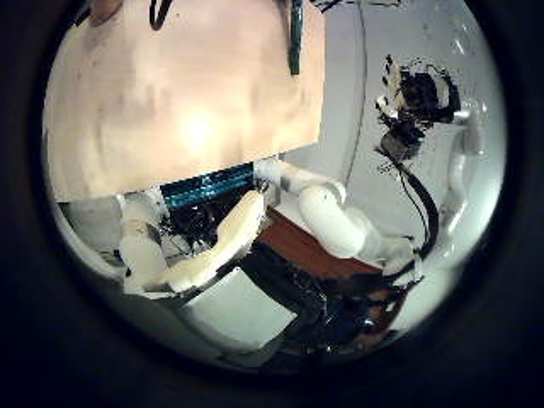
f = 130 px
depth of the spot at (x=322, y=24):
55.1 centimetres.
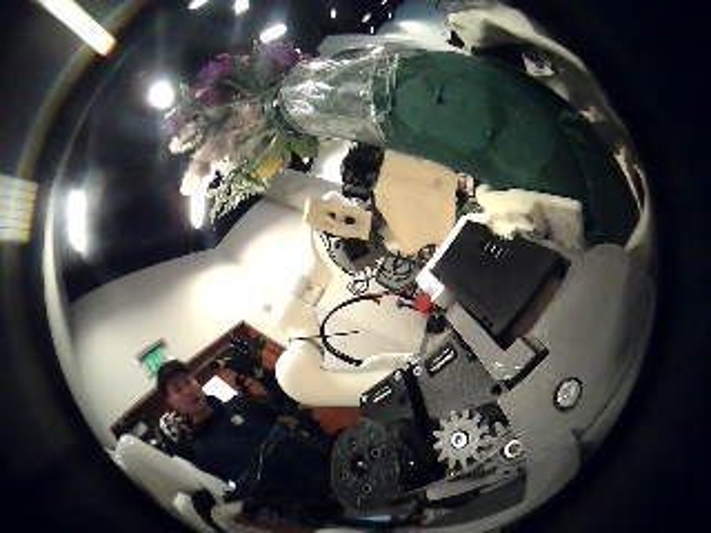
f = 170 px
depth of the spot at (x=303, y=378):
31.2 centimetres.
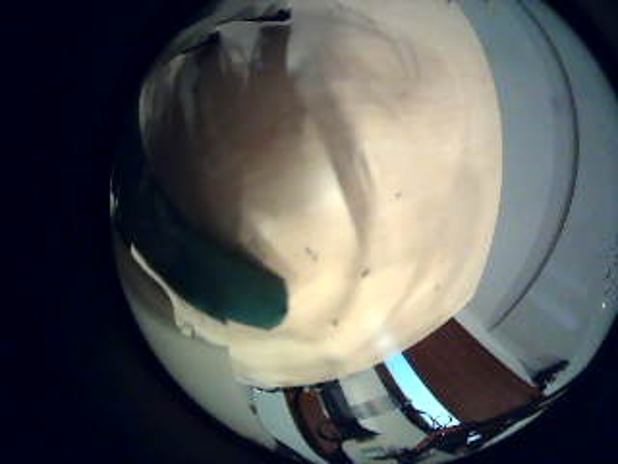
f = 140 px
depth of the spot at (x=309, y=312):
8.8 centimetres.
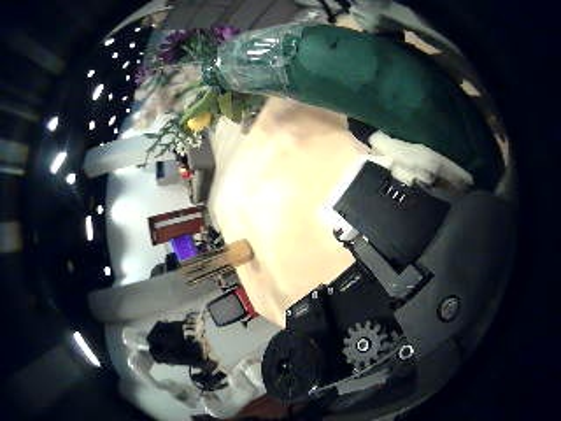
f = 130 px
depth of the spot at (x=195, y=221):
380.1 centimetres.
